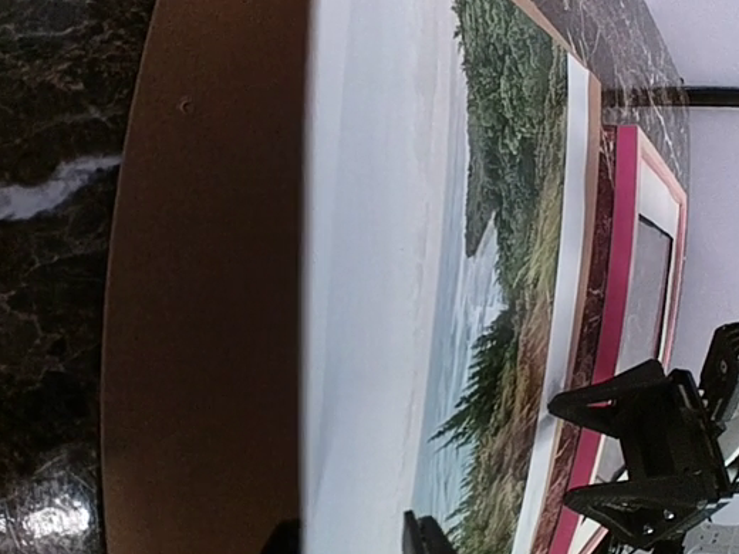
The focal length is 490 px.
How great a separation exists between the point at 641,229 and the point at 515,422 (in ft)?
0.99

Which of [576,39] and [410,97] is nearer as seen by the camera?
[410,97]

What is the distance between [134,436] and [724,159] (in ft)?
3.32

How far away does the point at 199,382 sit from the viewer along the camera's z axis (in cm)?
11.8

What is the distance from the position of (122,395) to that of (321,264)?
0.219 feet

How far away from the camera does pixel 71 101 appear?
89 millimetres

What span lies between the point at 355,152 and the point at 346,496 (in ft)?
0.38

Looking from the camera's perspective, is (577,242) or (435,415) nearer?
(435,415)

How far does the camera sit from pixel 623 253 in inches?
13.96

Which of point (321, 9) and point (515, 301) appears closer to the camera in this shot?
point (321, 9)

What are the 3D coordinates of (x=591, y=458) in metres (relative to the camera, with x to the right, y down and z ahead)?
(0.188, 0.151, 0.363)

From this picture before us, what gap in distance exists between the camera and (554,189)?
259 millimetres

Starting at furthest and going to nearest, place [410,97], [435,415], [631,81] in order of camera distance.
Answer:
1. [631,81]
2. [435,415]
3. [410,97]

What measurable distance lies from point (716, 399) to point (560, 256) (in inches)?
5.08

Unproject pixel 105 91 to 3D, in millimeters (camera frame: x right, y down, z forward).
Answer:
(-59, -42, 94)

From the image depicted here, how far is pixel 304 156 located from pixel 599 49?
0.30 m

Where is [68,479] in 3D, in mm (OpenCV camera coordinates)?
(-72, 49, 96)

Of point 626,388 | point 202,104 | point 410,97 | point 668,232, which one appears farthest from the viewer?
point 668,232

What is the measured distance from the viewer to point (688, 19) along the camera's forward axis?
0.51 metres

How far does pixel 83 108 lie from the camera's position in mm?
91

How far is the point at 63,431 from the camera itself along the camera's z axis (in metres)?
0.10

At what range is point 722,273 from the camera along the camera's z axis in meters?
0.76

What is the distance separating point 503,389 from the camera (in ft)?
0.79
